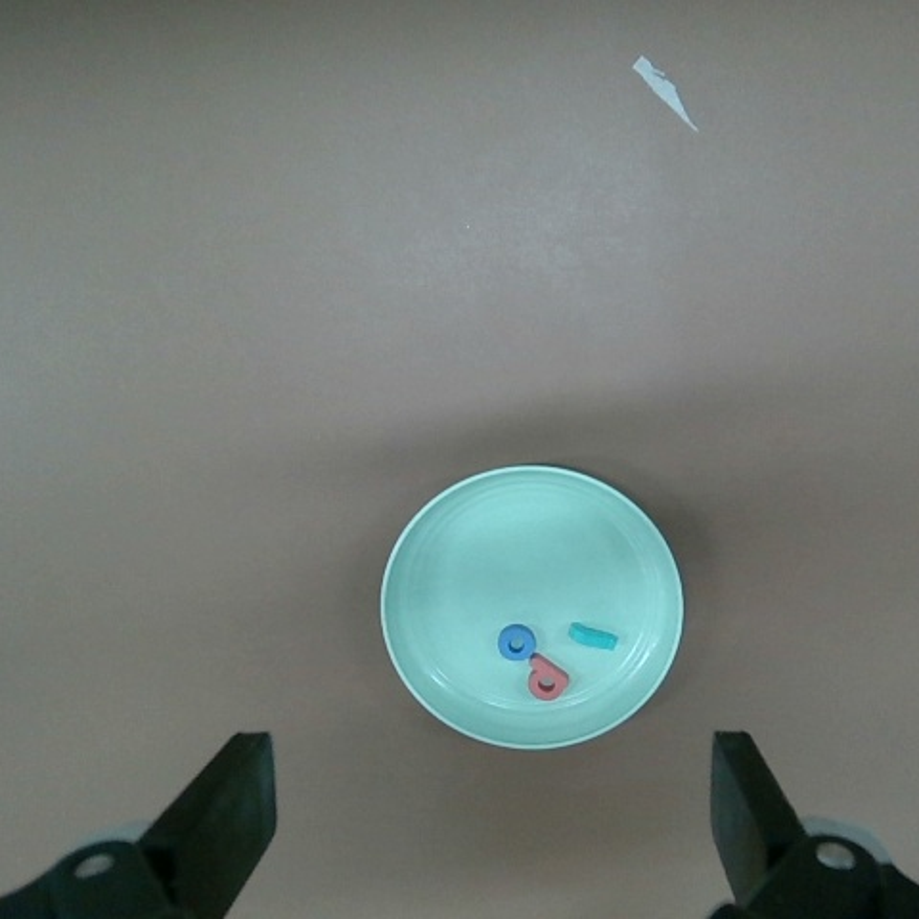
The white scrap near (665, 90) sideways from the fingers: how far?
Right 8.4 centimeters.

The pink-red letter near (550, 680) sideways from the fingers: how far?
Right 1.6 centimeters.

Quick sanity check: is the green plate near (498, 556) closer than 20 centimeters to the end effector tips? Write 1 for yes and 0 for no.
0

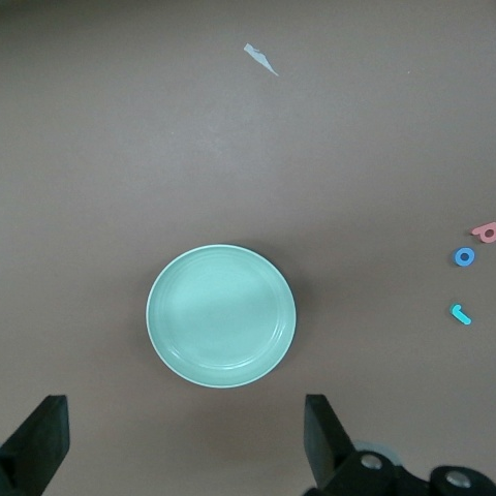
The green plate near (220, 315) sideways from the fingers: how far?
Right 2.0 centimeters.

